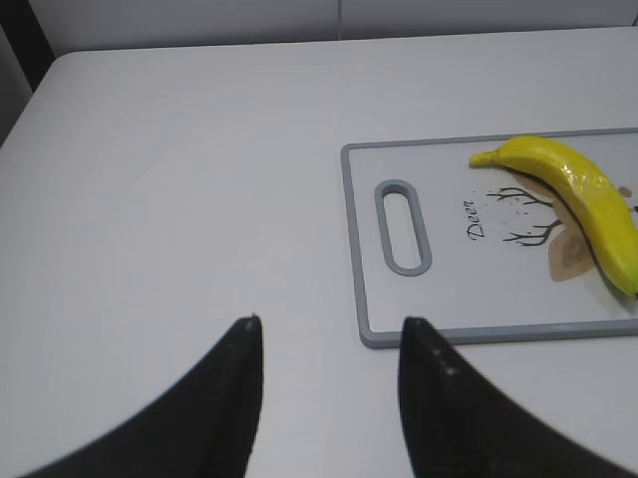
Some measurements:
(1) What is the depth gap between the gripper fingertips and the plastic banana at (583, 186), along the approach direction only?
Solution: 0.308 m
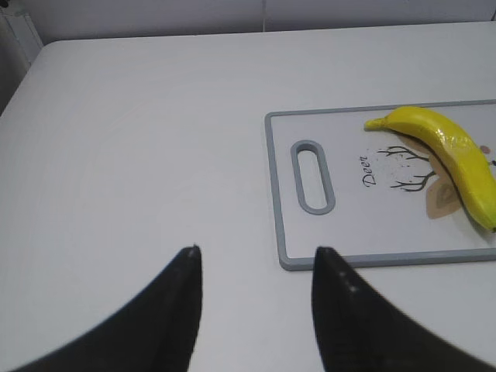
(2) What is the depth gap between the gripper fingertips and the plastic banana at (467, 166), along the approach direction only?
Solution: 0.282 m
